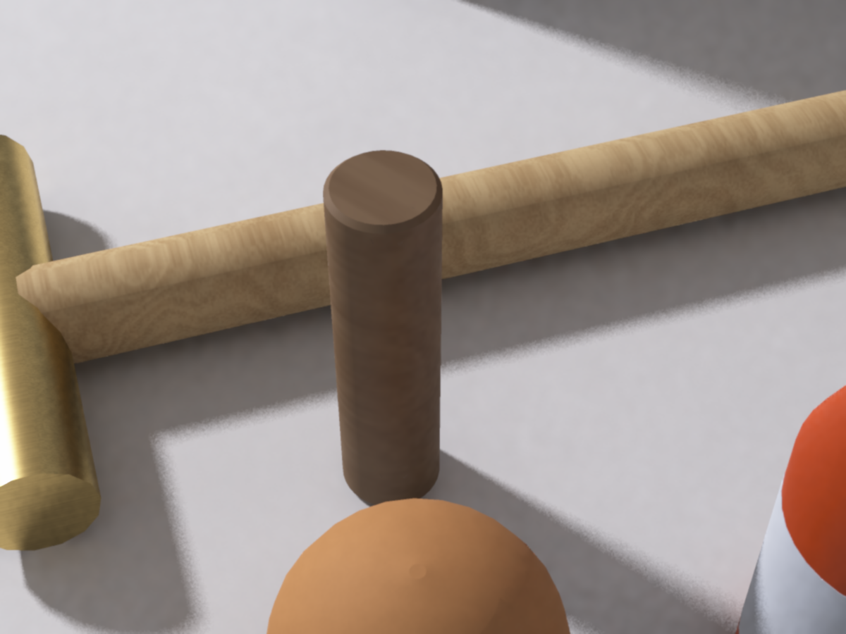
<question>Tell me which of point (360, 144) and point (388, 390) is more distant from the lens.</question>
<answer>Point (360, 144)</answer>
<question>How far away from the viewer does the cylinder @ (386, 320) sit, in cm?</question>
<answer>About 28.4 cm</answer>
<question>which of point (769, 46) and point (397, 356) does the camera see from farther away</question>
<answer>Point (769, 46)</answer>
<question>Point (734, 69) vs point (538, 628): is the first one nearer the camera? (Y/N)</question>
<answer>N</answer>
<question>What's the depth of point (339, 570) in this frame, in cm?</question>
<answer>About 25.9 cm</answer>
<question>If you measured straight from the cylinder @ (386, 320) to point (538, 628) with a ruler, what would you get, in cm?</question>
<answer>About 6.5 cm</answer>
